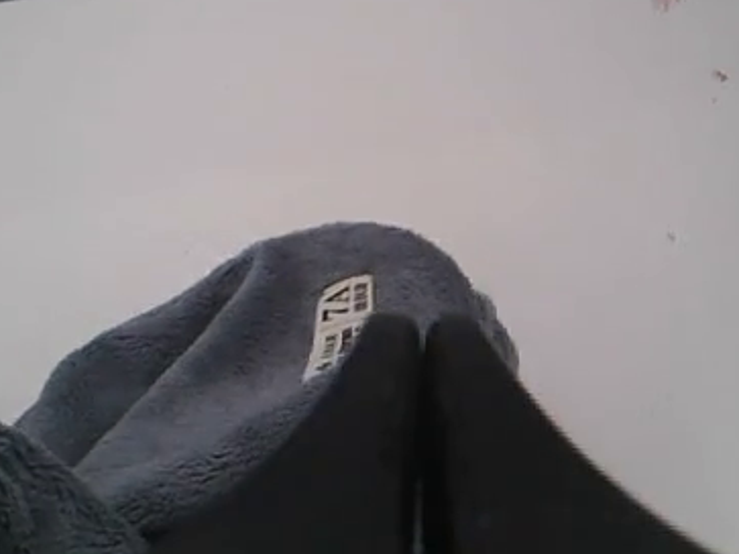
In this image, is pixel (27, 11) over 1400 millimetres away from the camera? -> no
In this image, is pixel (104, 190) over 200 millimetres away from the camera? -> yes
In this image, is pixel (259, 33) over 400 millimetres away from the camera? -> yes
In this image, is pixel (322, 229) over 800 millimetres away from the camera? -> no
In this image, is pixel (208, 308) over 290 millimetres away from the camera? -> yes
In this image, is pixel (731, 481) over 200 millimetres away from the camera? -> yes
